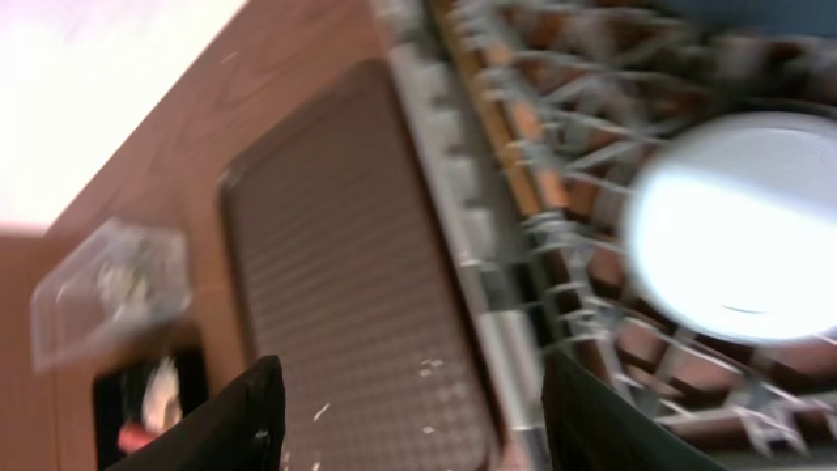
fingertips to the grey rack located at (525,236): 24.1 cm
the dark brown serving tray located at (341,262) forward distance from tips along the gripper's axis: 31.8 cm
lateral move to align with the dark brown serving tray located at (341,262): Left 7.8 cm
measured depth of the white bowl located at (746,229): 18.3 cm
the white bowl located at (746,229) sideways distance from gripper: Right 14.4 cm
